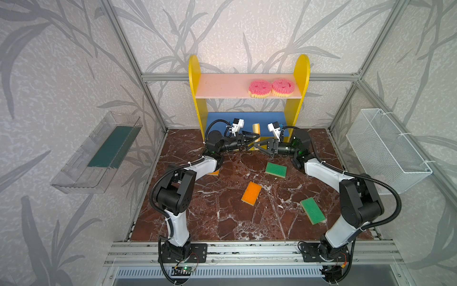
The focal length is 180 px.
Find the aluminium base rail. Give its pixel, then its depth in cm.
(255, 254), 76.6 cm
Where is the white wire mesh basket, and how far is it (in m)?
(396, 160), 0.623 m
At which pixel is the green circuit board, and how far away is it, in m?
(188, 268), 0.715 m
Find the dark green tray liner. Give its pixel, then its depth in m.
(118, 144), 0.661 m
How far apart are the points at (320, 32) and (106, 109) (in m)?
1.022
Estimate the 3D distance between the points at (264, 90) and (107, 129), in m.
0.695
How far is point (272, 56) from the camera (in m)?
0.907
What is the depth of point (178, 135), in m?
1.202
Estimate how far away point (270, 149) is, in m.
0.714
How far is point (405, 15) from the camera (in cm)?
72.1
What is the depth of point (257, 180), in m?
0.982
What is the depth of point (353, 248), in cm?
74.2
